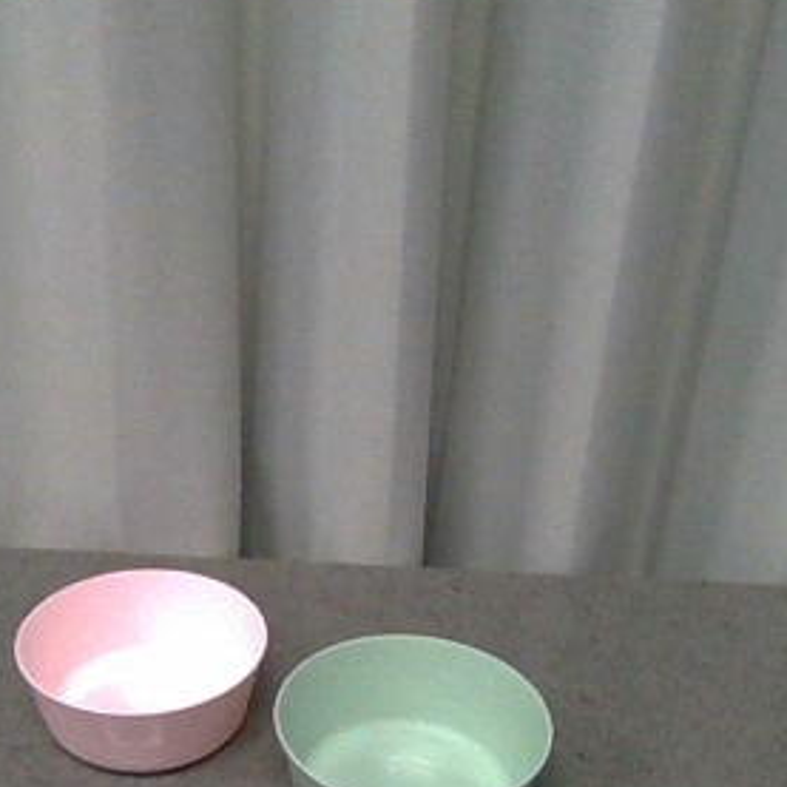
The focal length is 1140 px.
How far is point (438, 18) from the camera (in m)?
0.536
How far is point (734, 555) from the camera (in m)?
0.698
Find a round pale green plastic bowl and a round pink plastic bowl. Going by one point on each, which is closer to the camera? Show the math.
Round pale green plastic bowl: at (413, 740), depth ≈ 53.4 cm
Round pink plastic bowl: at (137, 660), depth ≈ 59.3 cm
Compare the depths: 53.4 < 59.3
Closer to the camera: round pale green plastic bowl
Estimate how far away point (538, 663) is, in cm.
60.0
